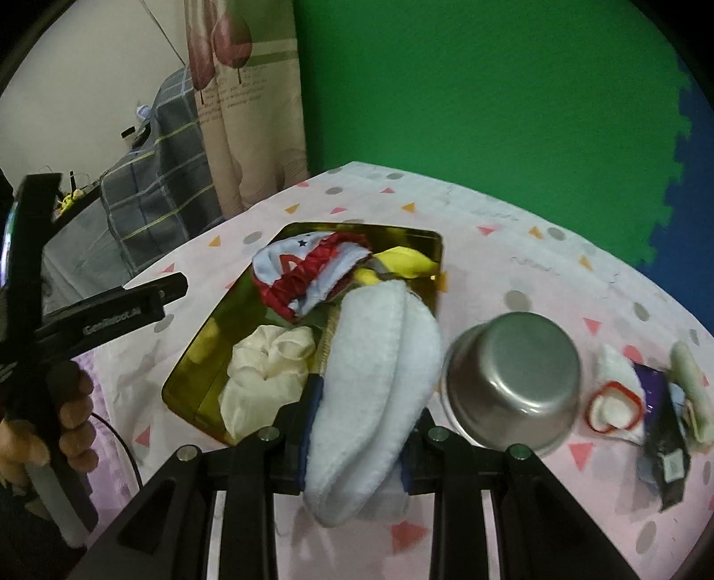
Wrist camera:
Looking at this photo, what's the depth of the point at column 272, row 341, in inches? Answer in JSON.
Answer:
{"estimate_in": 8.3}
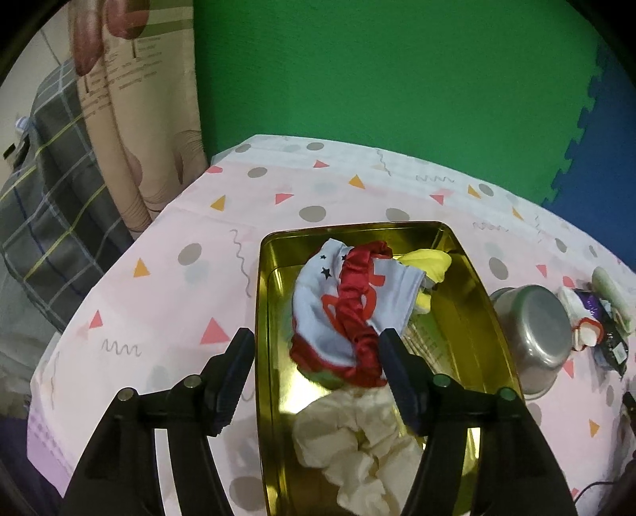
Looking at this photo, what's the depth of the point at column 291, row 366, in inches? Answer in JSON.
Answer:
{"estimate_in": 7.1}
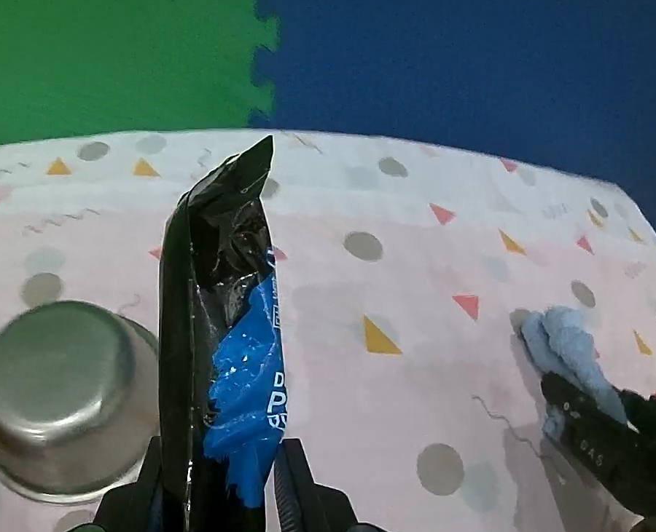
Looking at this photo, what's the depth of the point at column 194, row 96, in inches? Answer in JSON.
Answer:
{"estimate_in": 16.8}
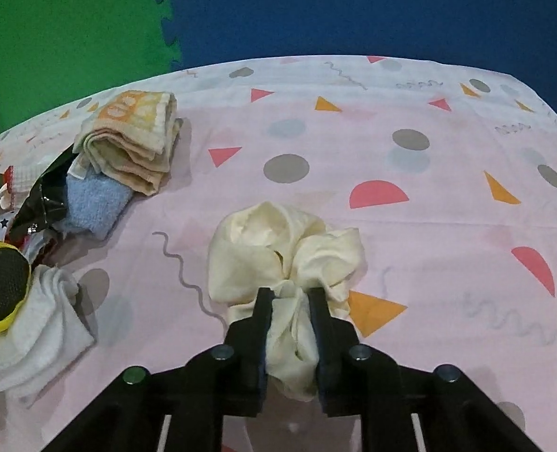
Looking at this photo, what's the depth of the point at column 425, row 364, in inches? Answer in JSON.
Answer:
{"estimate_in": 4.1}
